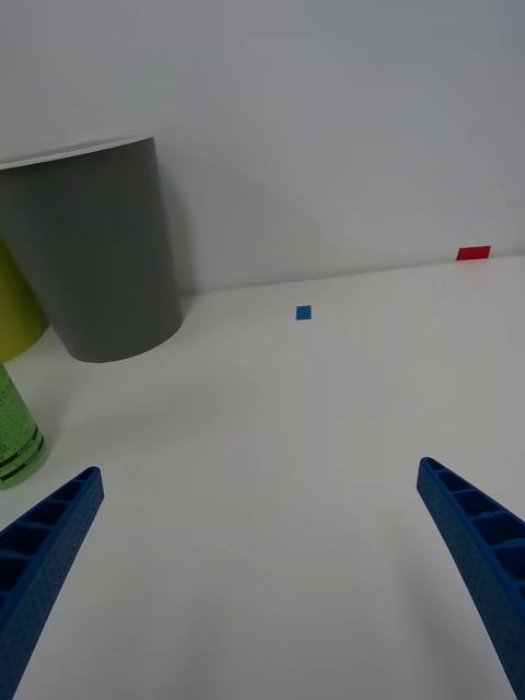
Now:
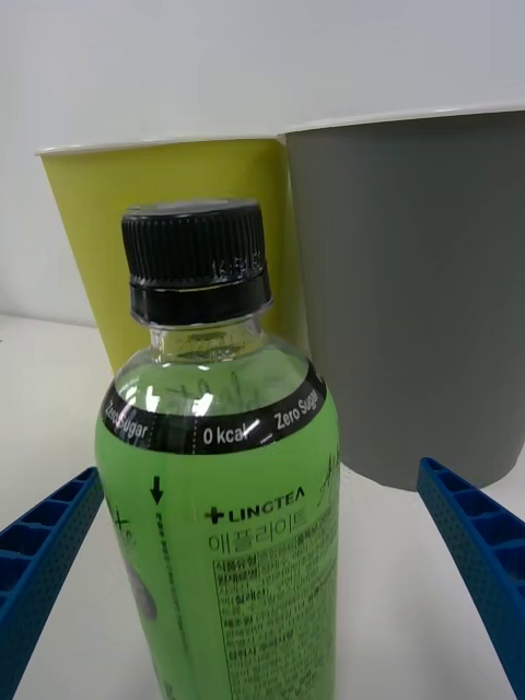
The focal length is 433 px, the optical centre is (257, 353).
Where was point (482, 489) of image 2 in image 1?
[152, 351]
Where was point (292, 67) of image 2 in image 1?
out of view
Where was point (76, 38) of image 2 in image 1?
out of view
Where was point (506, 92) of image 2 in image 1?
[116, 119]
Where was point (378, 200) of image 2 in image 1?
[16, 209]
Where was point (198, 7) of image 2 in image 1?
out of view
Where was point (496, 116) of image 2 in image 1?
[46, 165]
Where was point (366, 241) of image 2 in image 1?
[21, 230]
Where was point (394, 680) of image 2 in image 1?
[80, 432]
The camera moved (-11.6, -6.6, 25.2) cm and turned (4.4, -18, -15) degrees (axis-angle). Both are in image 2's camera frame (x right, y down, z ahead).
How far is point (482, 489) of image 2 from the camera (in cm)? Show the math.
Match in image 1: (152, 351)
Lens distortion: small
Without the rotation = (152, 351) rotated by (-4.4, 18, 15) degrees = (288, 375)
Disparity in x = 288 - 482 = -194 px
Pixels from centre = 288 - 257 = 31 px
Depth = (focal length * move right - pixels from centre * move ahead) / disparity = (433 * (-11.6) - 31 * 25.2) / (-194) = (-5022.8 - 781.2) / (-194) = -5804 / (-194) = 29.9 cm
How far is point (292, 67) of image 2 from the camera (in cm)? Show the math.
Match in image 1: out of view, so can't triangulate
Depth: about 37.6 cm
